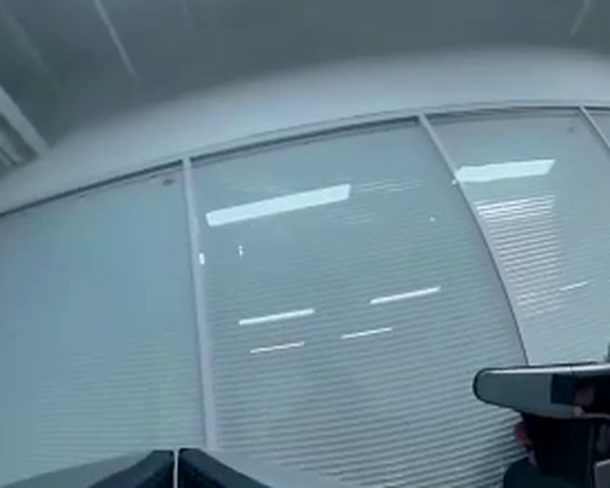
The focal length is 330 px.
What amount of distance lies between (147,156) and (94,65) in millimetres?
1129

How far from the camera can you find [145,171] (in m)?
1.44

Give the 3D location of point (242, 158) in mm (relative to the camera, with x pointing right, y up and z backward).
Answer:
(-265, 390, -1499)

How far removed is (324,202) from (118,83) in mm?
1494

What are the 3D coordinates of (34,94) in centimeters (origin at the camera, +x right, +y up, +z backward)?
(-179.7, 115.5, -176.4)

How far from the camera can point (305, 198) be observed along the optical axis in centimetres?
140.4

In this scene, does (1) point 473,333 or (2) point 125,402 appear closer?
(2) point 125,402

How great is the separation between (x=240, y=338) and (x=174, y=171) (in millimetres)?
837

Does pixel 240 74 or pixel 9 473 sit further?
pixel 240 74

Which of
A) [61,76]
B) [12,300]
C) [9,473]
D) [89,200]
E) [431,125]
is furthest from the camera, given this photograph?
[61,76]

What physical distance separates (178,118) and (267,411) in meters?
1.43

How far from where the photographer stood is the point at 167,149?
1.49 meters

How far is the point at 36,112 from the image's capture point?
1677 millimetres

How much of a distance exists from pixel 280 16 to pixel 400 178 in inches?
56.39

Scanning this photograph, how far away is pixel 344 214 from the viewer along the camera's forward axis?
138.1cm

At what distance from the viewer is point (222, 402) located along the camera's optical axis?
3.298ft

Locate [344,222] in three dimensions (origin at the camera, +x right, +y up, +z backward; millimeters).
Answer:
(155, 82, -1360)

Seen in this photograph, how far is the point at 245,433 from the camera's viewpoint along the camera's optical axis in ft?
3.17

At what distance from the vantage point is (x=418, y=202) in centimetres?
142.6

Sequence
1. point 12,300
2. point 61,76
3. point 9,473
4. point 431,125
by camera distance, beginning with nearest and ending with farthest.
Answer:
point 9,473 → point 12,300 → point 431,125 → point 61,76

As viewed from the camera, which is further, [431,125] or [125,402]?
[431,125]

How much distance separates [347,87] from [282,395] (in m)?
1.47

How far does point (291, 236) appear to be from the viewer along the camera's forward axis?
1.32 metres
